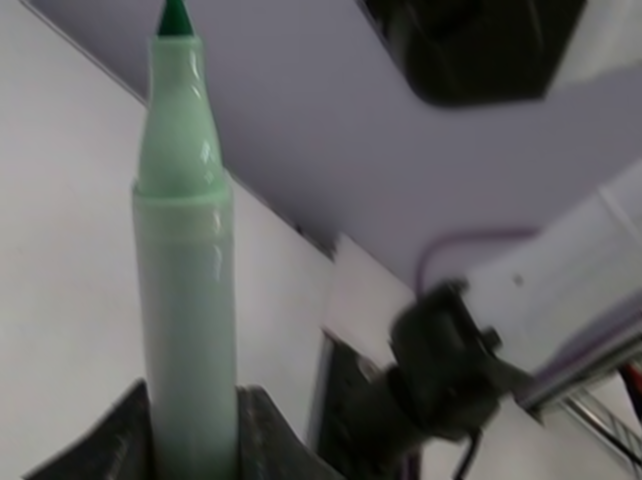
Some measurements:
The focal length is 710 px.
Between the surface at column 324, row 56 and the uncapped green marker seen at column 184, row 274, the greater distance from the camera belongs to the surface at column 324, row 56.
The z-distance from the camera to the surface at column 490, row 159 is 747 mm.
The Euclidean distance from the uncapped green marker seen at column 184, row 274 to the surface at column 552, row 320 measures 380 mm.
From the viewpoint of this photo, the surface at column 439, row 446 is 636 mm away.
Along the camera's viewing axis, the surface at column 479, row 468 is 657 mm out.
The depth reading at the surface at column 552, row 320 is 442 mm.
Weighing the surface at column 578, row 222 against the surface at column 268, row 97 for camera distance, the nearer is the surface at column 578, row 222.
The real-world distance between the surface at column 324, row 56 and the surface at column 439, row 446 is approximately 386 mm.
